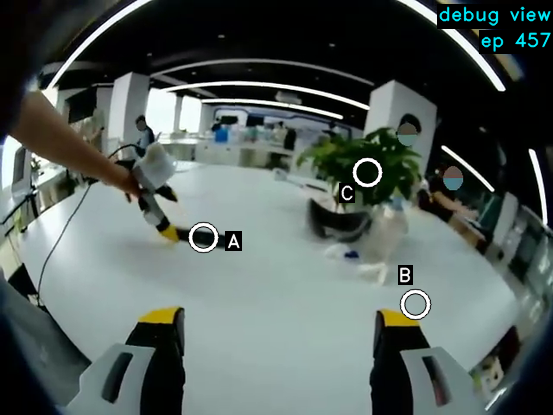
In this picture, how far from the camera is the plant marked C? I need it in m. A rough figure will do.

0.41 metres

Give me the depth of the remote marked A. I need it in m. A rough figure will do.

0.37 metres

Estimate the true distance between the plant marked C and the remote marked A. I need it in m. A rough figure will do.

0.42 metres

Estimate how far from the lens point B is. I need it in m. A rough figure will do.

0.28 metres

